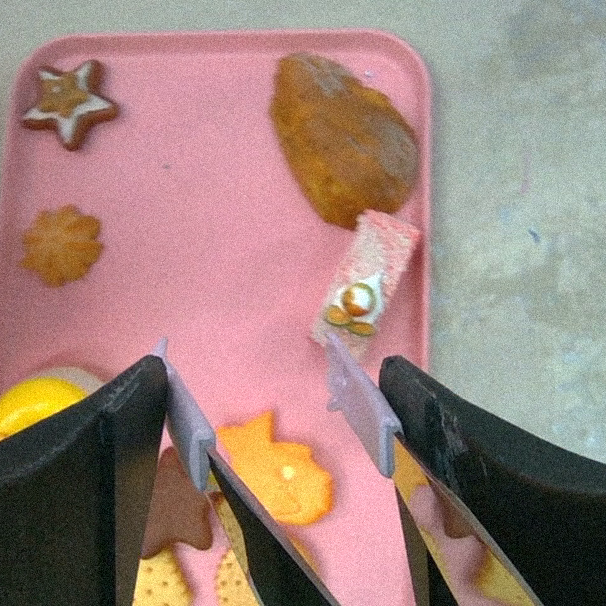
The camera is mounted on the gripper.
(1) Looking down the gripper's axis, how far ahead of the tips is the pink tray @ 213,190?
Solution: 146 millimetres
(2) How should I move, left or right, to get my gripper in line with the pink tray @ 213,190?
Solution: left
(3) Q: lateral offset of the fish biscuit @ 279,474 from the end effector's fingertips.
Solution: right 2 millimetres
